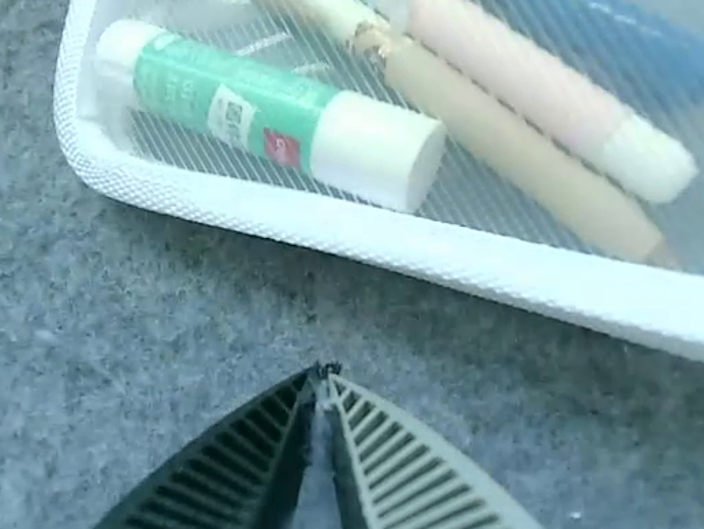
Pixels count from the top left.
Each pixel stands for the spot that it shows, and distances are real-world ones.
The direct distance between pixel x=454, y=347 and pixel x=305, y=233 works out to 0.047 m.
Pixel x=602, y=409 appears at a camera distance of 0.146 m.
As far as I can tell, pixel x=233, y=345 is 0.165 m from the camera.
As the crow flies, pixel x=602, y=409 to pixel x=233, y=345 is 0.094 m.
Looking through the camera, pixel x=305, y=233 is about 0.151 m away.
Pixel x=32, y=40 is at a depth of 0.190 m.
